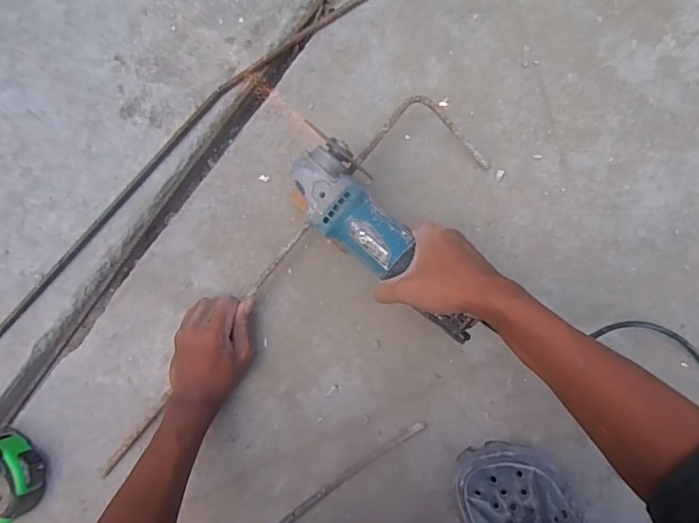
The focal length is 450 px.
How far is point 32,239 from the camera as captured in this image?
0.598 m

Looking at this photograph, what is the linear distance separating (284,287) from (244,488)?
0.234 metres

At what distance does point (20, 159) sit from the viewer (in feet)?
2.007

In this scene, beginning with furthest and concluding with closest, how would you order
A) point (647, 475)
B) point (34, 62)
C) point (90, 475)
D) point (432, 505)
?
point (34, 62)
point (90, 475)
point (432, 505)
point (647, 475)

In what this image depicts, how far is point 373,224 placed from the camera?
0.441 meters

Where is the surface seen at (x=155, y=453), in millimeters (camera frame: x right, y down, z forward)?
(-185, 184, 448)

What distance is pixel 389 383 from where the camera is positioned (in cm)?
52.8

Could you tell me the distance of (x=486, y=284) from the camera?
1.247ft

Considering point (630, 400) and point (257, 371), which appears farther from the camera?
point (257, 371)

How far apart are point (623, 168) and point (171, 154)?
1.834 ft

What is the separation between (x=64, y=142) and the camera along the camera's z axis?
1.988ft

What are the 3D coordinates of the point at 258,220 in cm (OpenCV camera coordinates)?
(-11.2, -5.1, 57.3)

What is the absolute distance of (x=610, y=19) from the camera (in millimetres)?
545

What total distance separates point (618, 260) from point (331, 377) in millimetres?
358

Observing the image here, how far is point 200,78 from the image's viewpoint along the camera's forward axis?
0.605m

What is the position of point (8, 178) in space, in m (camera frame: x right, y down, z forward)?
(-0.439, -0.107, 0.610)

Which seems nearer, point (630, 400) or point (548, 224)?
point (630, 400)

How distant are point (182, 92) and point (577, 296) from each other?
21.71 inches

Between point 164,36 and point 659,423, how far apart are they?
0.688m

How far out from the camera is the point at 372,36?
0.585 metres

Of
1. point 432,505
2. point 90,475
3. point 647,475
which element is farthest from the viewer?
point 90,475

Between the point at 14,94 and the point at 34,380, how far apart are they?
1.215 feet
